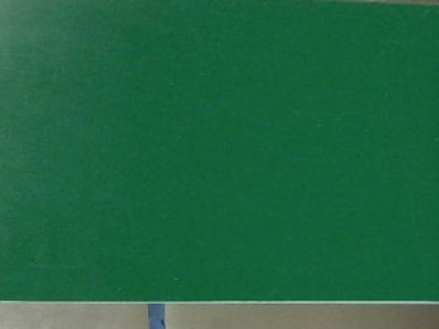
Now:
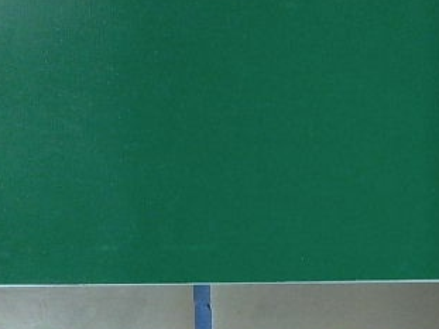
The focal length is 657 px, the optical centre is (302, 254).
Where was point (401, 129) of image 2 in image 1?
[347, 155]
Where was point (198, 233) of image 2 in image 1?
[146, 254]
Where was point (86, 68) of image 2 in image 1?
[38, 90]
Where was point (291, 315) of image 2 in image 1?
out of view
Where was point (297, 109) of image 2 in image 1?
[245, 134]
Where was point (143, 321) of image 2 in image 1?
out of view
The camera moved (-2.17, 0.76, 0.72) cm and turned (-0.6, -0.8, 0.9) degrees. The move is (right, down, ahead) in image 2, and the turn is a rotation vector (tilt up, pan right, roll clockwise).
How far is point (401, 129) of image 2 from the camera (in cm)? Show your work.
Same point in image 1: (347, 155)
Lens distortion: small
Without the rotation = (347, 155) rotated by (0.6, 0.8, -0.9) degrees = (355, 147)
Disparity in x = 355 - 401 = -46 px
Pixels from centre = 355 - 302 = 53 px
Depth = (focal length * move right - pixels from centre * move ahead) / disparity = (657 * (-2.17) - 53 * 0.72) / (-46) = (-1425.69 - 38.16) / (-46) = -1463.85 / (-46) = 31.8 cm
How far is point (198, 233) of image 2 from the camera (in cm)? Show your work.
Same point in image 1: (146, 254)
Lens distortion: small
Without the rotation = (146, 254) rotated by (0.6, 0.8, -0.9) degrees = (156, 250)
Disparity in x = 156 - 198 = -42 px
Pixels from centre = 156 - 302 = -146 px
Depth = (focal length * move right - pixels from centre * move ahead) / disparity = (657 * (-2.17) - (-146) * 0.72) / (-42) = (-1425.69 - (-105.12)) / (-42) = -1320.57 / (-42) = 31.4 cm
